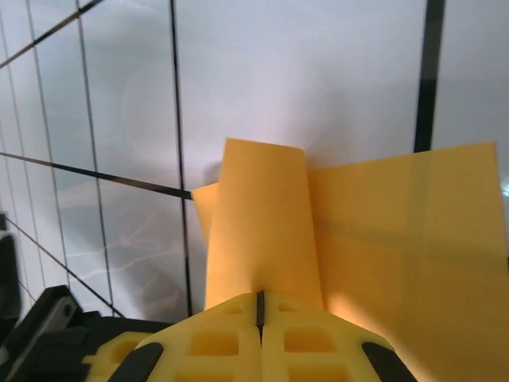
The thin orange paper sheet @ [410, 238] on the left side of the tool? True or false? False
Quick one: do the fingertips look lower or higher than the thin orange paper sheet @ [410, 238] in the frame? Lower
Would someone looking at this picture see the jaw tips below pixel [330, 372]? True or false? False
